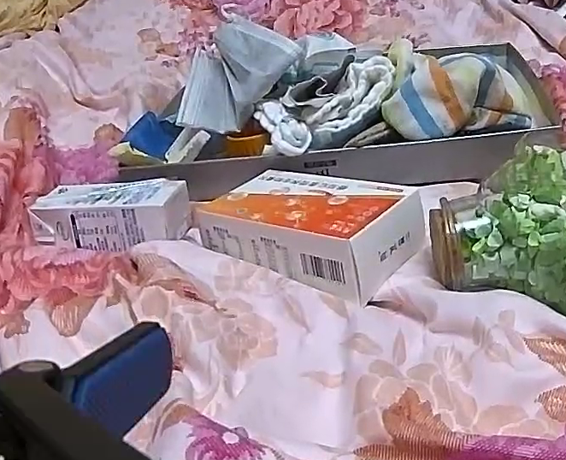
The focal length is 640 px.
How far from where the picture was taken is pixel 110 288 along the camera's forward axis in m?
0.362

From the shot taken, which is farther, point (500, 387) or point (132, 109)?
point (132, 109)

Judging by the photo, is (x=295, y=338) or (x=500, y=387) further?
(x=295, y=338)

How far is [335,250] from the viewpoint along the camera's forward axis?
0.341 metres

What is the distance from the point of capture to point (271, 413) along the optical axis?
28.6 cm

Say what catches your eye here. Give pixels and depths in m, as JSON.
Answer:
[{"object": "white carton", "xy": [111, 215], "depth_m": 0.425}, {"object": "striped sock", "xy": [453, 96], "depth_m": 0.428}, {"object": "grey face mask", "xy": [231, 83], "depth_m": 0.497}, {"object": "orange-and-white box", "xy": [316, 232], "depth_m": 0.347}, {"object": "grey tray", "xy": [368, 157], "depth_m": 0.445}]

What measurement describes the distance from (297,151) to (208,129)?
0.090 meters

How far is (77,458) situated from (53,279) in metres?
0.338

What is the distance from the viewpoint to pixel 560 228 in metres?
0.314

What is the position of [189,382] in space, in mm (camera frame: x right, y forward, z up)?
(-46, 300, -74)

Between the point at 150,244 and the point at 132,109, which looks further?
the point at 132,109

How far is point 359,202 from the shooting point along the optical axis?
372 mm

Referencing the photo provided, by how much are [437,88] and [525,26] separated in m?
0.331

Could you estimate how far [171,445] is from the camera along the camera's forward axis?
0.842 ft

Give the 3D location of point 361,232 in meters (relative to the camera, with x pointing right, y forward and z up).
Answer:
(0.042, 0.340, -0.001)

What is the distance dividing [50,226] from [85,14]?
56.0cm

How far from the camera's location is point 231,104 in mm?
502

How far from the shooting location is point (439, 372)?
0.933ft
